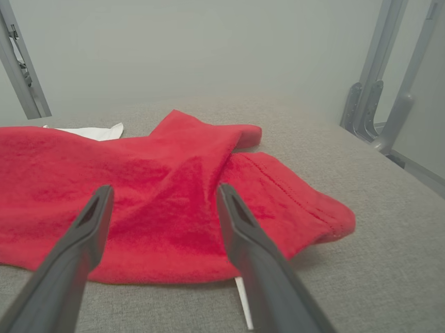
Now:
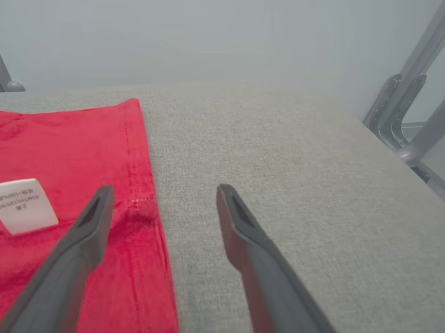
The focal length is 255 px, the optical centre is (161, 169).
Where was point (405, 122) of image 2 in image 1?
[376, 123]
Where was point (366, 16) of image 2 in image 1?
[318, 43]
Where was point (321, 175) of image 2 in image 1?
[272, 129]
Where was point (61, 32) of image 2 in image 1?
[90, 80]
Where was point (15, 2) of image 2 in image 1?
[57, 63]
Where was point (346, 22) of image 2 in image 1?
[303, 49]
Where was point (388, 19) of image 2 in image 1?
[336, 43]
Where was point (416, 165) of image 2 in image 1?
[389, 153]
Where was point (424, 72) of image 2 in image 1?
[379, 78]
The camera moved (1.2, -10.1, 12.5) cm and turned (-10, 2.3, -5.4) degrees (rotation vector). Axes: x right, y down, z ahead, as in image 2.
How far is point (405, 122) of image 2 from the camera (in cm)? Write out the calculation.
In image 1: (376, 123)
Lens distortion: too large to triangulate
Depth ≈ 70.6 cm
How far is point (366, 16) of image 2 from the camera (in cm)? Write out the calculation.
In image 1: (318, 43)
Lens distortion: too large to triangulate
Depth ≈ 51.7 cm
